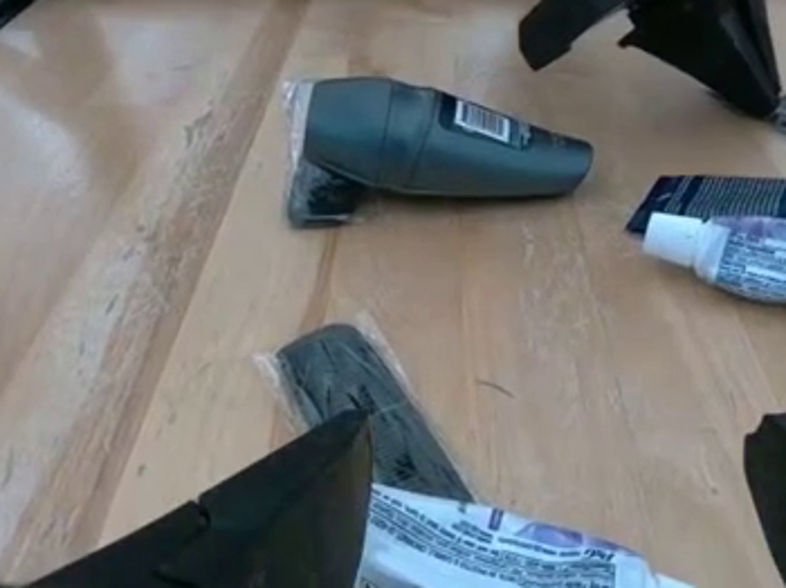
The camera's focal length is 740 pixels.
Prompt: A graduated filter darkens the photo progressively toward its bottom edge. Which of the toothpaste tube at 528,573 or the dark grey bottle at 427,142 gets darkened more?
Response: the toothpaste tube

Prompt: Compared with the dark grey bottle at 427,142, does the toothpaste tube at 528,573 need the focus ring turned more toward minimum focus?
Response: yes

